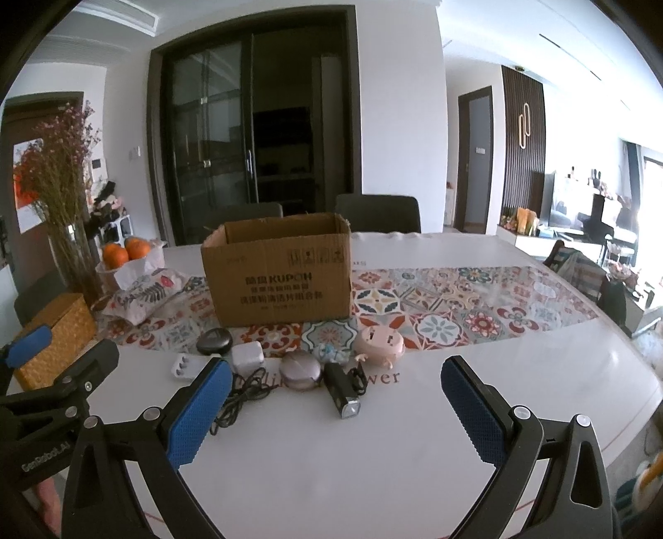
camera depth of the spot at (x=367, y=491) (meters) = 0.186
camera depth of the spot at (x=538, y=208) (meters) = 2.303
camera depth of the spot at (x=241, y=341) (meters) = 0.390
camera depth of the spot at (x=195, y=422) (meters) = 0.070
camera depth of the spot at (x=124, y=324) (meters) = 0.418
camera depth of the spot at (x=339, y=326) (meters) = 0.421
